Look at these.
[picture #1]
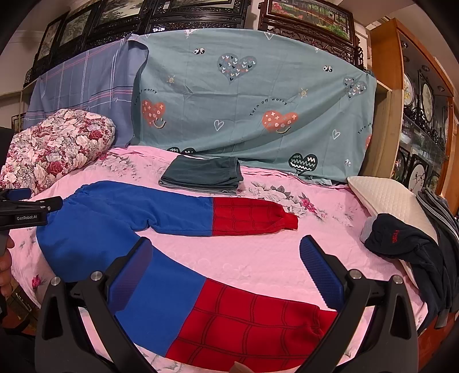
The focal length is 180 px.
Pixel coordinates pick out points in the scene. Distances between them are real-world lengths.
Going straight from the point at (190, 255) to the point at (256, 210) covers 230 millimeters.
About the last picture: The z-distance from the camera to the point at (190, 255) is 306 millimeters.
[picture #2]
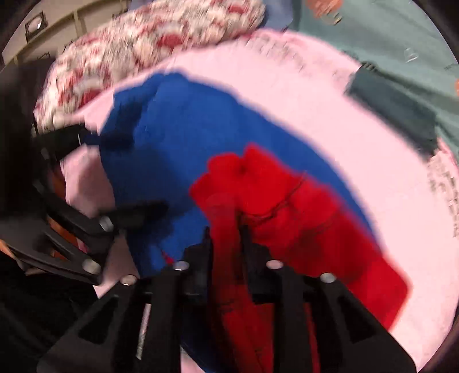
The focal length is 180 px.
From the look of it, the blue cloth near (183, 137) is 179 millimeters from the camera.
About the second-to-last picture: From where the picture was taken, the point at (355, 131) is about 675 millimeters away.
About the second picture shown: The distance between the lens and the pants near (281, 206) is 133 millimeters.
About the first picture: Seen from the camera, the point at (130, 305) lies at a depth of 172 millimeters.
